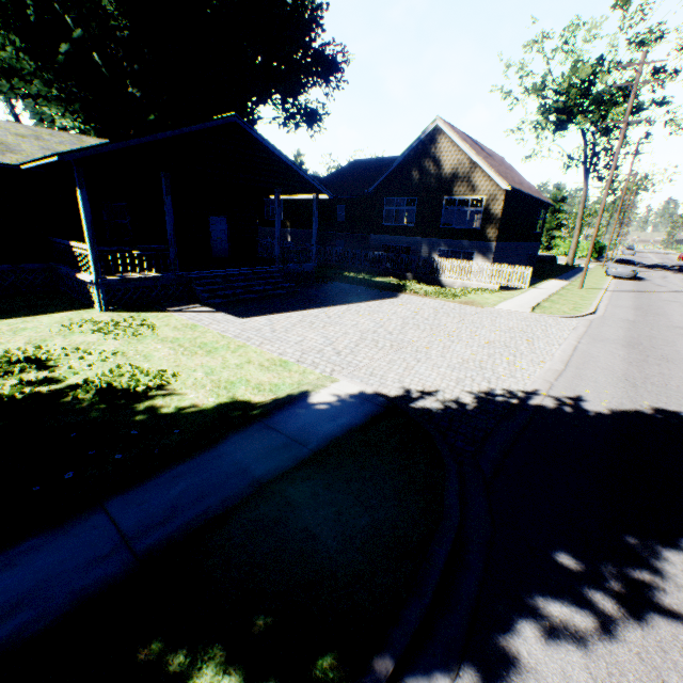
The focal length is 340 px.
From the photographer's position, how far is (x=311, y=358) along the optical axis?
827 cm

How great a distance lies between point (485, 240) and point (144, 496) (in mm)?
24443

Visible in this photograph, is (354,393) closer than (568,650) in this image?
No

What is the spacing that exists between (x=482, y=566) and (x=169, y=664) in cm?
275

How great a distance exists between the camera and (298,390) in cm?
648

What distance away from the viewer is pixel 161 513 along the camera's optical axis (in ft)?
11.9

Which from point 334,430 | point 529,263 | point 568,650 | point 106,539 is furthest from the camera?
point 529,263

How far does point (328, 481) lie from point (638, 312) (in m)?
18.1

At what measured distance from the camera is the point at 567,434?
5.57 meters

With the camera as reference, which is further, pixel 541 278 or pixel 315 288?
pixel 541 278

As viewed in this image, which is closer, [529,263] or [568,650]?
[568,650]

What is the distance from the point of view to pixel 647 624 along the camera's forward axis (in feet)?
9.48

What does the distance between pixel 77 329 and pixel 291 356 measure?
248 inches

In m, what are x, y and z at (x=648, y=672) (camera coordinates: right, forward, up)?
(2.31, 2.58, -2.50)

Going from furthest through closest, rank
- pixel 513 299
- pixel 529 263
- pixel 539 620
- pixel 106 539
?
pixel 529 263 → pixel 513 299 → pixel 106 539 → pixel 539 620

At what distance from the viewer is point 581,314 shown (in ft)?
46.1

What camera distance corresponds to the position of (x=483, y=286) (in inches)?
848

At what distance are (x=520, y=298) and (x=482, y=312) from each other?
438 cm

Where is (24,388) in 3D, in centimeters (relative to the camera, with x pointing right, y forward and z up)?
(-574, 618, -86)

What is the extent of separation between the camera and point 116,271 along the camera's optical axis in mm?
13023

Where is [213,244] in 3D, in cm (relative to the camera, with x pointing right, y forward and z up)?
(-710, 1900, 537)

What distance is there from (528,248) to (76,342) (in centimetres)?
3351

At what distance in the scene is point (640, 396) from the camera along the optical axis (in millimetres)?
7094
